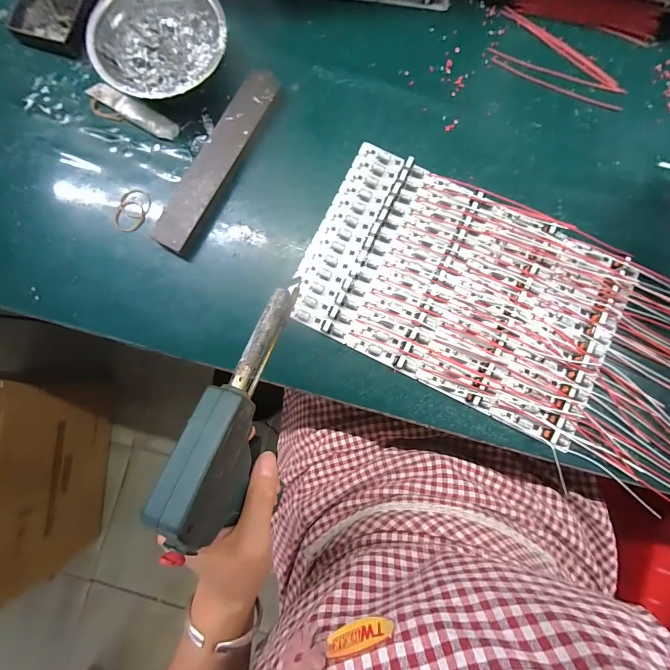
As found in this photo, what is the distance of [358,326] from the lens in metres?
0.315

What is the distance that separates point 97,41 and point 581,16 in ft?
1.619

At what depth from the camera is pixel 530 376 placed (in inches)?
12.02

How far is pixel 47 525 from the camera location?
0.796 meters

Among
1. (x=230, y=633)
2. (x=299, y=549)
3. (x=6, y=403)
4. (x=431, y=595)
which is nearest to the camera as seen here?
(x=431, y=595)

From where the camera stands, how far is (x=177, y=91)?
299 millimetres

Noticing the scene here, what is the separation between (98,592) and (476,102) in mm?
1550

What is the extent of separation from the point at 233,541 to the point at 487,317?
0.277m

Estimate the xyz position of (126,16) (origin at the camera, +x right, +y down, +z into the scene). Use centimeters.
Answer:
(-20.4, -31.2, 32.1)

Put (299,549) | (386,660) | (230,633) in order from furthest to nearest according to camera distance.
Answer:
(299,549) → (230,633) → (386,660)

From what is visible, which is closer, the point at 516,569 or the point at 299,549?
the point at 516,569

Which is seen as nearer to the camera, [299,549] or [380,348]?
[380,348]

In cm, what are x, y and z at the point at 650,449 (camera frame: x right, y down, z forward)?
(29.0, 10.5, 30.1)

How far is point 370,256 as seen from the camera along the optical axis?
322mm

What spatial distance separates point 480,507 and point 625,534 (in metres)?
0.401

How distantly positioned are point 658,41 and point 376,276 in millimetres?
396

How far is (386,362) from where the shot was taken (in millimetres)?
311

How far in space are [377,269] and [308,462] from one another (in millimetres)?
257

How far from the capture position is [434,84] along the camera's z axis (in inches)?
13.43

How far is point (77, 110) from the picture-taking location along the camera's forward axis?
34.0cm

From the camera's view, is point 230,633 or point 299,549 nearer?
point 230,633

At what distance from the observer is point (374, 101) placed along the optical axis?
13.33 inches

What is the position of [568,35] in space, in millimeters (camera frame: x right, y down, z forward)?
(251, -321, 352)
